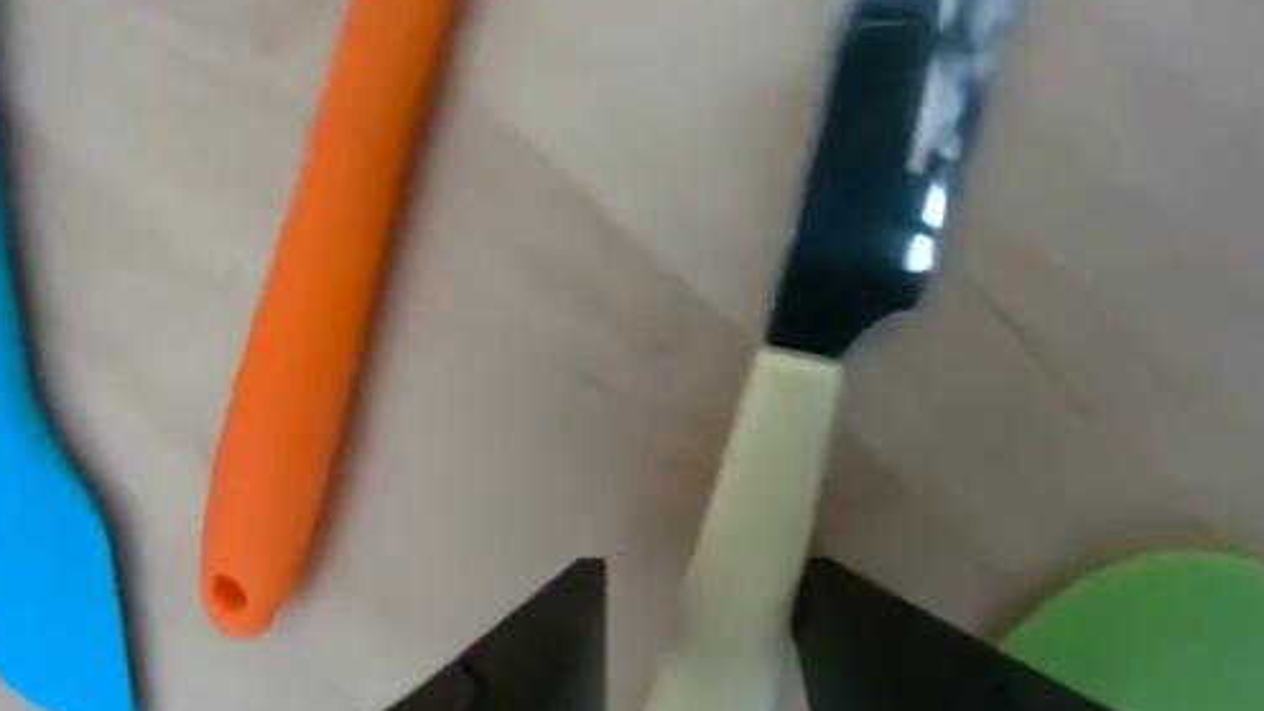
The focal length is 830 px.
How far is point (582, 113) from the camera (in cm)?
8.5
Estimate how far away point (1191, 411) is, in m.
0.08
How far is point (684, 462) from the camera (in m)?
0.10
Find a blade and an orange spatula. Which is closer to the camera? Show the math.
Blade: pixel (926, 31), depth ≈ 7.6 cm
Orange spatula: pixel (307, 337), depth ≈ 9.9 cm
Depths: 7.6 < 9.9
Closer to the camera: blade
